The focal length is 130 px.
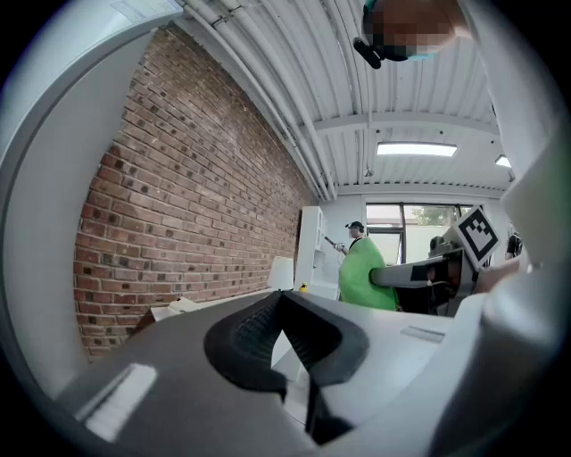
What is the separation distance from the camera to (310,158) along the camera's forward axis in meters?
1.868

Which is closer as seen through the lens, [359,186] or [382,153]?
[382,153]

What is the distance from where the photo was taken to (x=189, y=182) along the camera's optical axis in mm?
671

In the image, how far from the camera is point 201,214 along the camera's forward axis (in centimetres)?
75.5

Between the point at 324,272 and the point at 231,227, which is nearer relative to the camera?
the point at 231,227

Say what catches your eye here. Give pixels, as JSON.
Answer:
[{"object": "ceiling light panel", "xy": [417, 149]}, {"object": "washed-out window", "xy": [406, 215]}]

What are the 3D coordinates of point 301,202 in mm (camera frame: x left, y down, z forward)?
(-291, -431, 2299)

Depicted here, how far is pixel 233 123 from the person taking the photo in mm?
910

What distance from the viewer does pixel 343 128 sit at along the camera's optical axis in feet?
4.911

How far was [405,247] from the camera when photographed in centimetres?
262.7

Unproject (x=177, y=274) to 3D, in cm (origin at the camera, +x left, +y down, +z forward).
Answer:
(59.6, 26.7, 61.7)

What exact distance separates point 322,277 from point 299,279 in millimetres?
1220

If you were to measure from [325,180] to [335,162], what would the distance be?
0.447m

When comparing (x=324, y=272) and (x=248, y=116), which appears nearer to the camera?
(x=248, y=116)

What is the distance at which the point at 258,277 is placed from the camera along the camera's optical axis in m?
1.283

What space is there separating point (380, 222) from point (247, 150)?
3.552 metres

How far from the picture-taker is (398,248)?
2.828 m

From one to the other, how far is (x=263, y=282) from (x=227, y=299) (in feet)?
1.686
